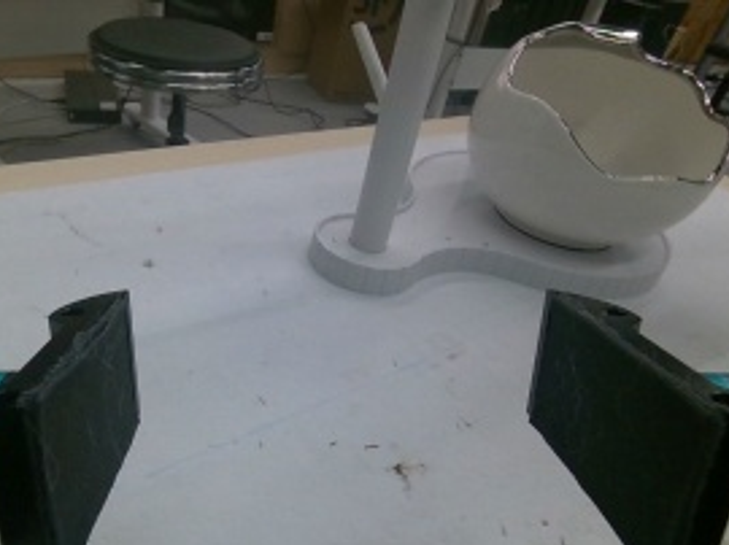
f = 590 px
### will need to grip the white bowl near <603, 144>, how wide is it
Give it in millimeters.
About 123 mm

